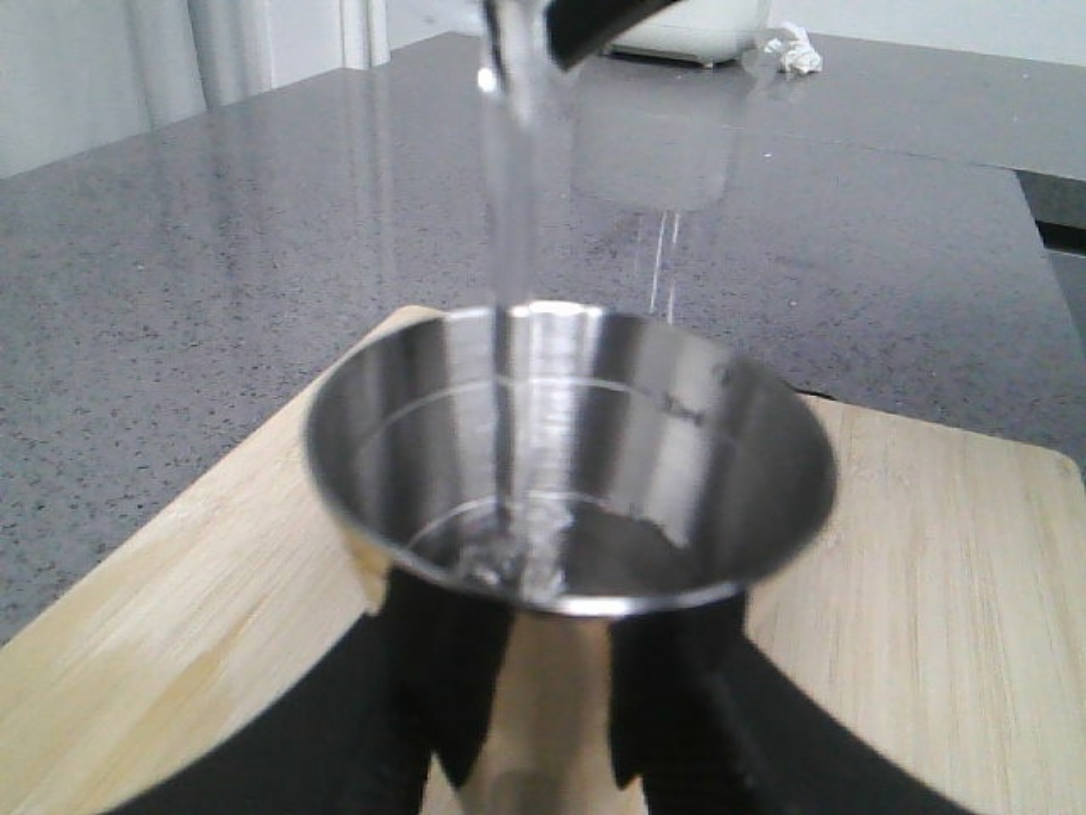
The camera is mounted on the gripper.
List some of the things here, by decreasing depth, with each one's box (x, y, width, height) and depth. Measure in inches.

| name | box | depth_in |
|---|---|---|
| crumpled white tissue | [764, 22, 59, 53] | 38.2 |
| wooden cutting board | [0, 385, 1086, 430] | 9.5 |

